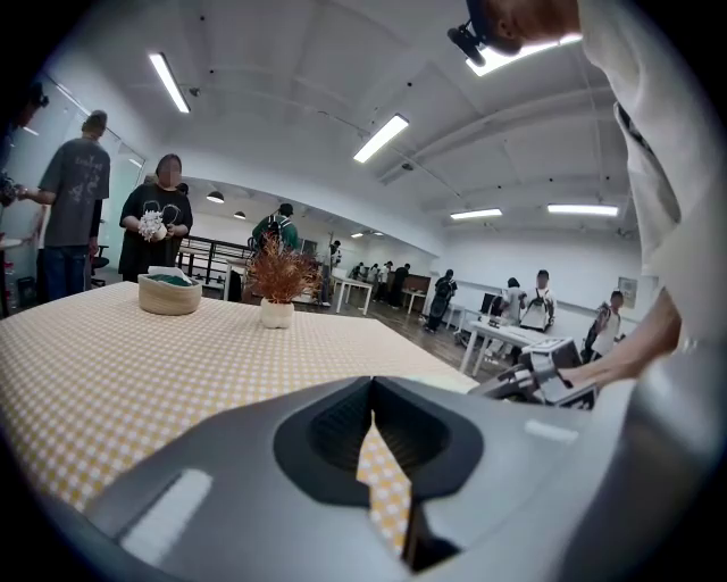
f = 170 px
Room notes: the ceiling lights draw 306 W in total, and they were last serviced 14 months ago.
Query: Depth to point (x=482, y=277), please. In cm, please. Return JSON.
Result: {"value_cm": 402}
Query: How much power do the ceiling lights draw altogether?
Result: The ceiling lights draw 306 W in total.
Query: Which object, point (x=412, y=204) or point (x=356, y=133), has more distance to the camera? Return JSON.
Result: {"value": "point (x=412, y=204)"}
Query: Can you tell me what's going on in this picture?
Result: A gripper hovers by a table with a checkered cloth, a basket and a potted plant, while several people stand or work around a large bright room.
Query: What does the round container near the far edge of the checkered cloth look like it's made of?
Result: Woven fibre or rope
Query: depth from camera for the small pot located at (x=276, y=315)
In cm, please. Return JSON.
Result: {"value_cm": 47}
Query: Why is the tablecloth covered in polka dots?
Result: It isn't polka-dotted; the tablecloth has a yellow and white checkered pattern.
